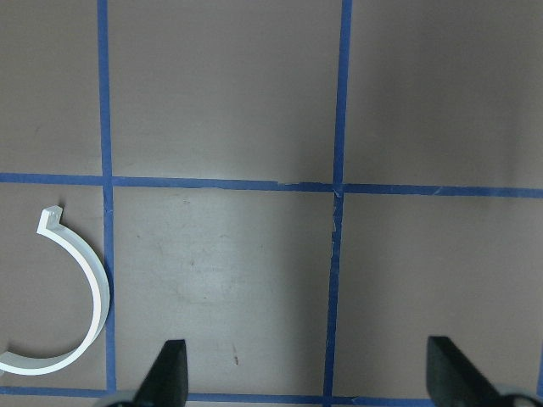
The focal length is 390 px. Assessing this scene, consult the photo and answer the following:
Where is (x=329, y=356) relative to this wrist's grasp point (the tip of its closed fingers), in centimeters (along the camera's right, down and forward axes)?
(4.9, 10.9, 27.2)

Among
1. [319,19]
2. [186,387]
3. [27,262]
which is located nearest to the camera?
[186,387]

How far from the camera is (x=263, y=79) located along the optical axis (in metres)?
0.39

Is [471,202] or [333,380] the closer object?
[471,202]

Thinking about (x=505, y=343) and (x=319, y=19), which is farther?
(x=505, y=343)

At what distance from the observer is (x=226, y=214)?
1.349ft

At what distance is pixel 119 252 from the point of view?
0.42 metres

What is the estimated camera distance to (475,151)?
1.322ft

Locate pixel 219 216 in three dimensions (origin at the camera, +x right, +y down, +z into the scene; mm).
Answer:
(-57, 12, 411)

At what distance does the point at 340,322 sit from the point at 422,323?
9.0cm

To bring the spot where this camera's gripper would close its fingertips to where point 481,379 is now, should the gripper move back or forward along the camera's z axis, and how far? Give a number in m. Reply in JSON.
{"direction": "back", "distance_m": 0.047}

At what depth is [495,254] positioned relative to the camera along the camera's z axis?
0.42 metres

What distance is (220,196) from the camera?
40.9cm

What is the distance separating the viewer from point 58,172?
0.41m

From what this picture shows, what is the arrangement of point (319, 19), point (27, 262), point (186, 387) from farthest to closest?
point (27, 262)
point (319, 19)
point (186, 387)

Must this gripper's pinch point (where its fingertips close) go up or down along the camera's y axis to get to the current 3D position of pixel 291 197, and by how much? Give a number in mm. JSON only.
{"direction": "up", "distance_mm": 65}

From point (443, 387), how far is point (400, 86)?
327mm

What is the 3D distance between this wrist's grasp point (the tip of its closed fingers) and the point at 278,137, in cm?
27.2

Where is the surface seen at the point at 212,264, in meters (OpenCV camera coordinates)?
(-0.065, 0.063, 0.418)

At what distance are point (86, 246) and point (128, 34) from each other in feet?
0.72

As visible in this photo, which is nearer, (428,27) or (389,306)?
(428,27)

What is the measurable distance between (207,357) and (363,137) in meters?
0.29

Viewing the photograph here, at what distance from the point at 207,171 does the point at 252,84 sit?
0.10 m

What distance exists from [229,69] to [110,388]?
0.37 meters

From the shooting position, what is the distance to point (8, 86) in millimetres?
394

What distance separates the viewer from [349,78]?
393mm

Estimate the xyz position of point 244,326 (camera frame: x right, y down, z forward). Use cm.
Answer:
(-3.1, 13.3, 42.8)
